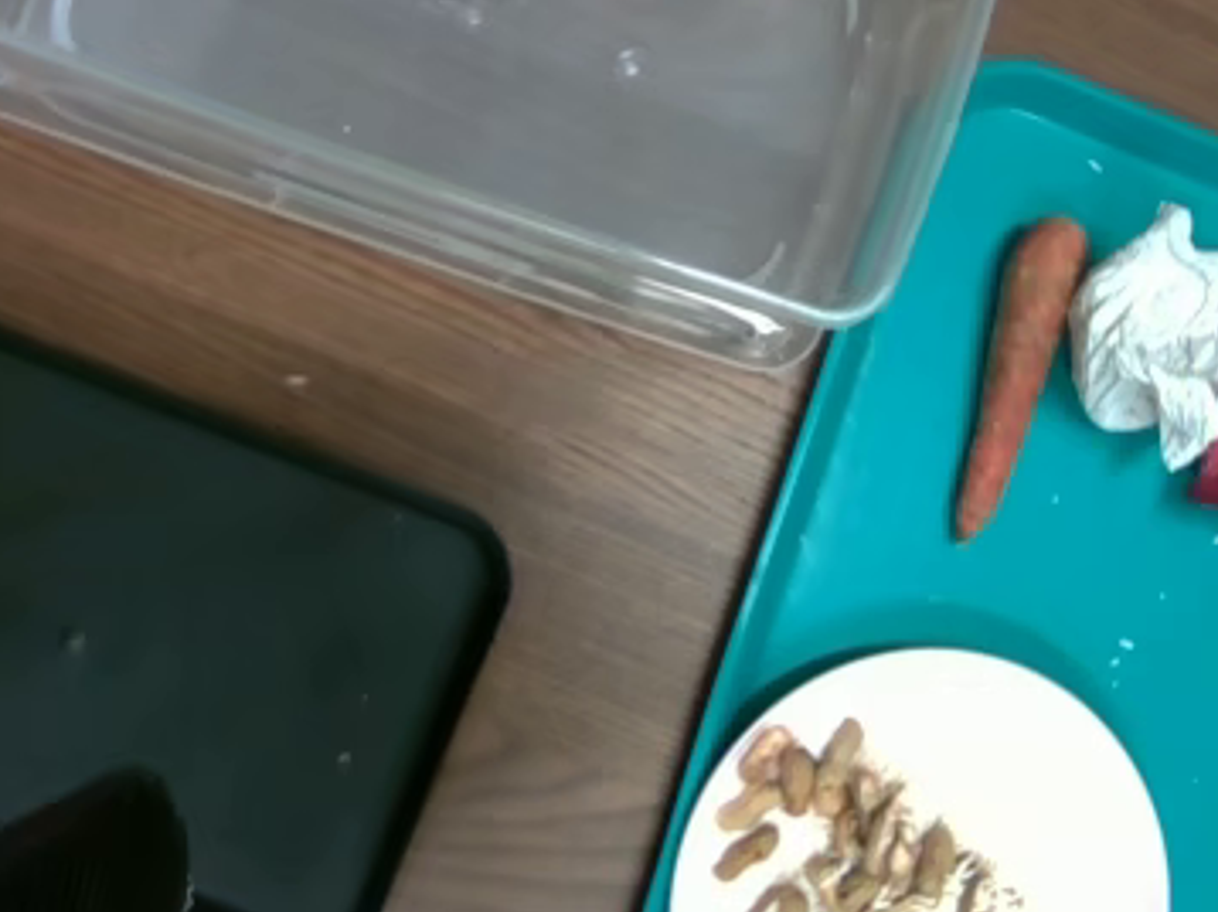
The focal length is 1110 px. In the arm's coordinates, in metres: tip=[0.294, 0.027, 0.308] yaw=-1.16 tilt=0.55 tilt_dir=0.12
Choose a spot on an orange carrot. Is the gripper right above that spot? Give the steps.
Orange carrot: pixel (1046, 260)
Spot straight below the gripper: (564, 586)
Gap right in the image ≈ 0.174 m
Gap up in the image ≈ 0.122 m
Image right, in the arm's axes = (cos(yaw), sin(yaw)) = (cos(-1.16), sin(-1.16)) = (0.399, -0.917)
Image up, in the arm's axes = (-sin(yaw), cos(yaw)) = (0.917, 0.399)
Move = gap right × image right + gap up × image up = 0.174 × (0.399, -0.917) + 0.122 × (0.917, 0.399) = (0.181, -0.111) m
Target = tip + move = (0.294, 0.027) + (0.181, -0.111) = (0.475, -0.084) m
Length of the move = √(0.181² + (-0.111)²) = 0.212 m
Lined up (within 0.02 m)? 0.212 ≥ 0.02, so no
